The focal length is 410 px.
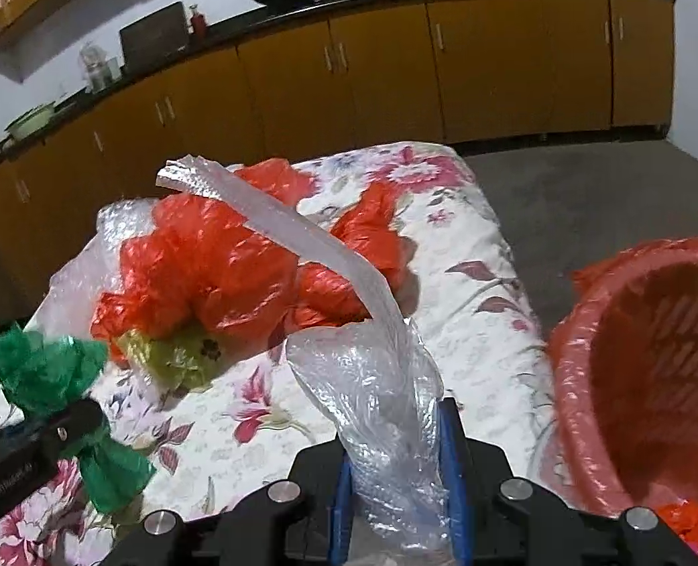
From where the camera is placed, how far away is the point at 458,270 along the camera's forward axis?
0.918 feet

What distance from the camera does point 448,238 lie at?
31.6 centimetres

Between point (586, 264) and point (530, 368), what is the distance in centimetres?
98.7

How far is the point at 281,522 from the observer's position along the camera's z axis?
68mm

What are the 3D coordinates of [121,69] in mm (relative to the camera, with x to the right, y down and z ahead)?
(-1325, -1213, 1866)

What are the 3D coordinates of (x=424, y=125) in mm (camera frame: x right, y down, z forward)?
(300, -665, 1629)

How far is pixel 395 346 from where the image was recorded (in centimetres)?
10.8

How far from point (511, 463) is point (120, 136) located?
202.3cm

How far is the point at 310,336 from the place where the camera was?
0.118 m

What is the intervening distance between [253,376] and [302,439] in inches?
2.48

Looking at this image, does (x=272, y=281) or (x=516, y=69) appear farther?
(x=516, y=69)

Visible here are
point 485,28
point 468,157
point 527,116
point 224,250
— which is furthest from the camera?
point 468,157

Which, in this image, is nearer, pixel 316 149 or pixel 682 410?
pixel 682 410

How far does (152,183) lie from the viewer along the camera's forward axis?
1782mm

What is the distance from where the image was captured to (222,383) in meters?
0.254

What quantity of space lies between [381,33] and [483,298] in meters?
1.515

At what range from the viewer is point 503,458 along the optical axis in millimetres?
83

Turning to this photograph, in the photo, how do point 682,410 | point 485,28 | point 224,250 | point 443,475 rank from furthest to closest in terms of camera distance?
1. point 485,28
2. point 682,410
3. point 224,250
4. point 443,475

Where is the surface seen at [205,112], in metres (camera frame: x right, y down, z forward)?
(-0.628, -0.730, 1.593)

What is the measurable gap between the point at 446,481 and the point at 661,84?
84.76 inches

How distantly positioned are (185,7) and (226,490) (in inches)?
93.97

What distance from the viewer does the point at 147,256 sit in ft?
0.783

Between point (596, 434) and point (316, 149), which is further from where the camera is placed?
point (316, 149)
